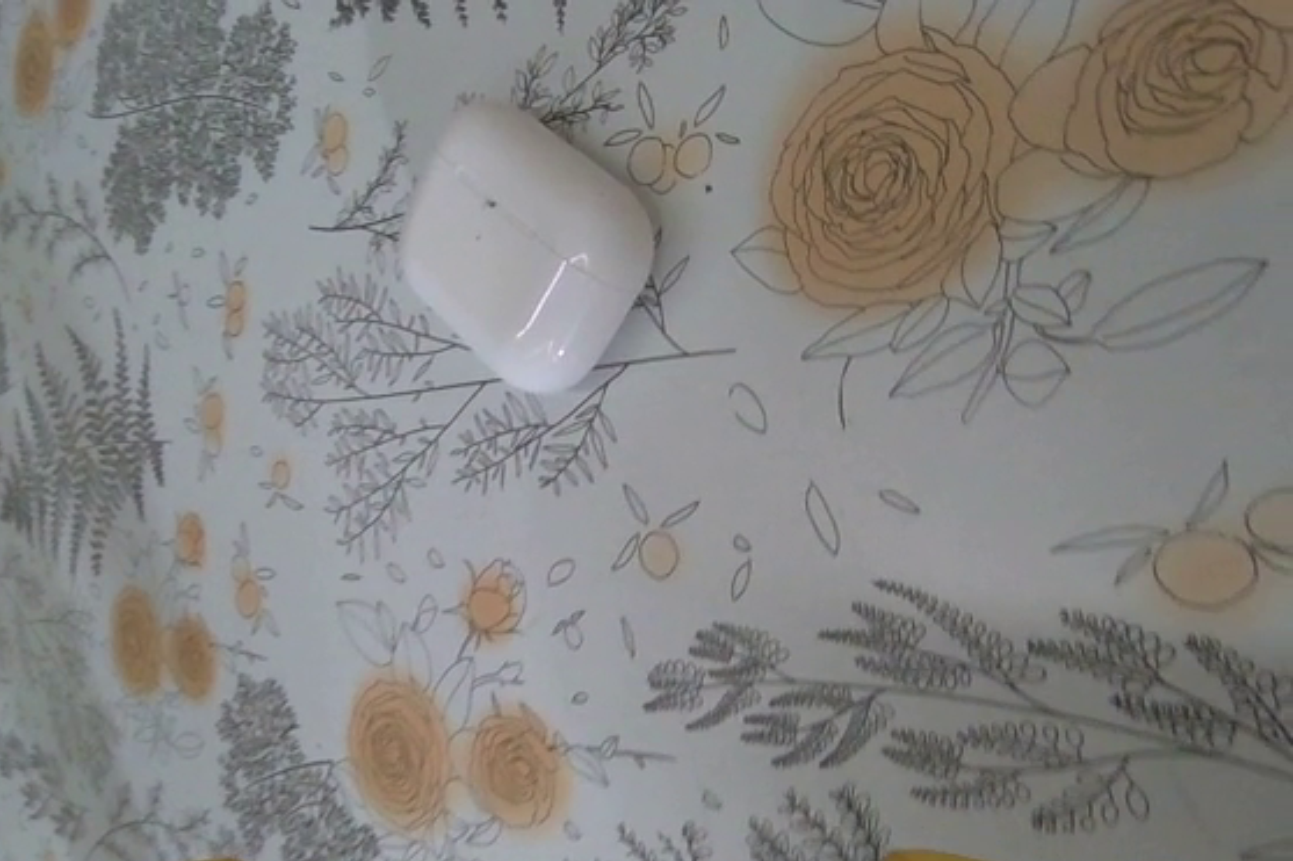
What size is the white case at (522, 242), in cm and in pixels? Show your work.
Real span ≈ 4.3 cm
Opposite edges: (457, 332), (586, 155)
Apparent span = √((586 - 457)² + (332 - 155)²) = 219 px
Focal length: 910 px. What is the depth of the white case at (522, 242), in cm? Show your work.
Depth = focal length × real span / apparent span = 910 × 4.3 / 219 = 17.9 cm
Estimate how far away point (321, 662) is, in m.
0.26
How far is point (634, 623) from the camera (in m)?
0.19
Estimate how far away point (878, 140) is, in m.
0.15
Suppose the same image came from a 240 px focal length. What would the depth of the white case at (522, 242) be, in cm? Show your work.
Depth = focal length × real span / apparent span = 240 × 4.3 / 219 = 4.7 cm
